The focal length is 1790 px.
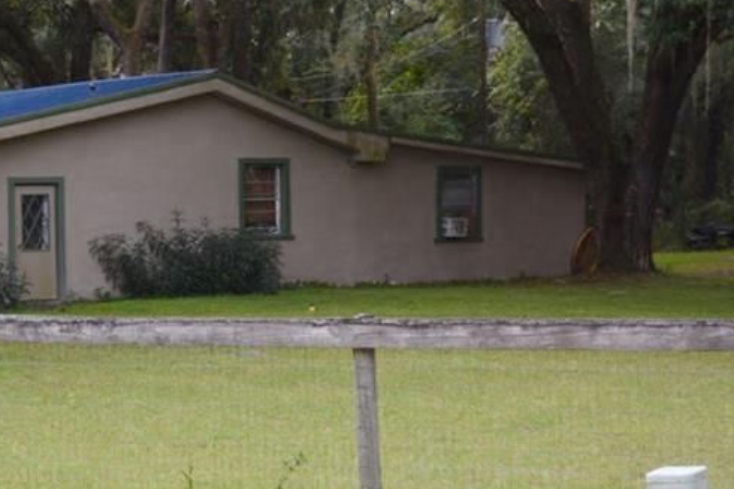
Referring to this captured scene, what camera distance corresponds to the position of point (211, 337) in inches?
328

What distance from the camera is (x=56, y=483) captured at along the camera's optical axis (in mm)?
9800

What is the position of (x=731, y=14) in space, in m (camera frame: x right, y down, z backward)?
(4.87, -3.08, -24.48)

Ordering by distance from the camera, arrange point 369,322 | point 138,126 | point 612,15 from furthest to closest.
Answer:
point 612,15
point 138,126
point 369,322

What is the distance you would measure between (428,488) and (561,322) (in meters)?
2.04

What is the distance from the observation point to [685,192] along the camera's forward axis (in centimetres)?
5343

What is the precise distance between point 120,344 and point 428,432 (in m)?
3.91

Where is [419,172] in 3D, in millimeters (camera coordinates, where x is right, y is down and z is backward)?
(911, -1260, -31584)

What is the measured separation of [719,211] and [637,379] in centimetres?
4209

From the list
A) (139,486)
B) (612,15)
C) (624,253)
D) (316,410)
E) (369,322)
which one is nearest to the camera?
(369,322)

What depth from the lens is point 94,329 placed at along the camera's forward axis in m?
8.55

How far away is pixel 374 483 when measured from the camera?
7.98m

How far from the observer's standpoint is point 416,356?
17.6m

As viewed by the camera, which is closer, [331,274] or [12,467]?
[12,467]

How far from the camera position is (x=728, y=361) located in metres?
15.1

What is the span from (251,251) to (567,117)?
7.77 metres

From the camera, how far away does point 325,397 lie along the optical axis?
13.4 m

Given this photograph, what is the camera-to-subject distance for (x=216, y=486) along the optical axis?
9.70m

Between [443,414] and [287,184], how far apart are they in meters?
16.6

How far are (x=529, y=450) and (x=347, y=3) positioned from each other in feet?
69.3

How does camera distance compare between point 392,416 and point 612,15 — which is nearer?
point 392,416

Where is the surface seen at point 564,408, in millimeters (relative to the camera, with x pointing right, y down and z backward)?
(1439, 1205, -13218)

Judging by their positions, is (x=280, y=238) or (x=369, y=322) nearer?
(x=369, y=322)
